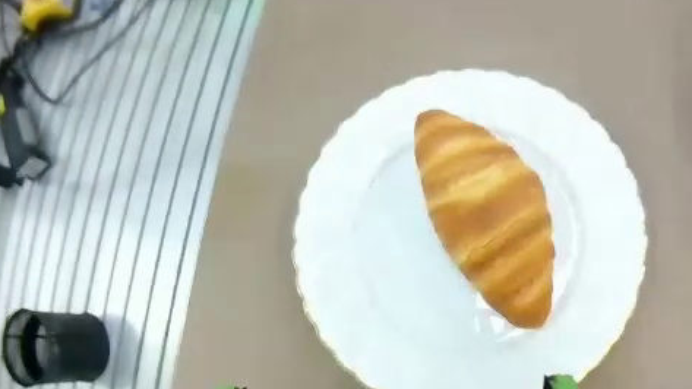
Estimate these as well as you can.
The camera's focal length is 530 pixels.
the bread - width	6.8 cm.
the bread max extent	12.6 cm.
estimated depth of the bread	28.5 cm.
